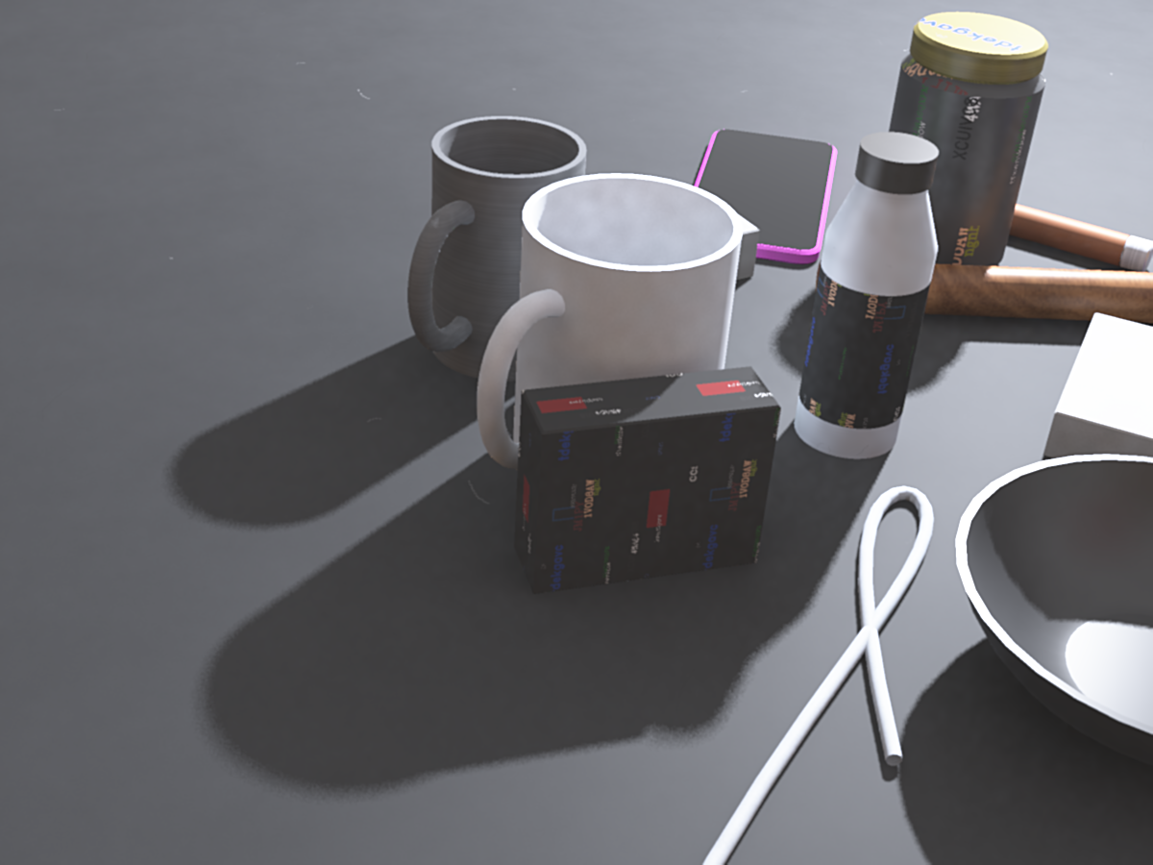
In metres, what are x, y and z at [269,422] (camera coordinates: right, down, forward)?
(-0.129, -0.004, 0.626)

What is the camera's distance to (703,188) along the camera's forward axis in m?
0.829

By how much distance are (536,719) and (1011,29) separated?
1.463ft

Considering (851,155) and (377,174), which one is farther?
(851,155)

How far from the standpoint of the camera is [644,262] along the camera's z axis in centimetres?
61.2

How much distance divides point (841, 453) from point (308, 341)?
245 mm

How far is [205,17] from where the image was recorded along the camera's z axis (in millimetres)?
1040

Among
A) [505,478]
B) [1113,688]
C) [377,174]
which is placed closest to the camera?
[1113,688]

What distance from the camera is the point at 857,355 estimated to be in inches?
23.70

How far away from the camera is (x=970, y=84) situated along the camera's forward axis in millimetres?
714

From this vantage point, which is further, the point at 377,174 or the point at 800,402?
the point at 377,174

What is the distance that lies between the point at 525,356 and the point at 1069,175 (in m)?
0.468

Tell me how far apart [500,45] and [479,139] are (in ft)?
1.274

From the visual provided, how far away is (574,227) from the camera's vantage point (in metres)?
0.597

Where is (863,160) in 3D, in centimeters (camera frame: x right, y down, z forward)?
(11.0, -10.4, 57.3)

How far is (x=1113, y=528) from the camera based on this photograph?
1.846ft

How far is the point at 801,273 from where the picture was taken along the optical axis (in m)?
0.769
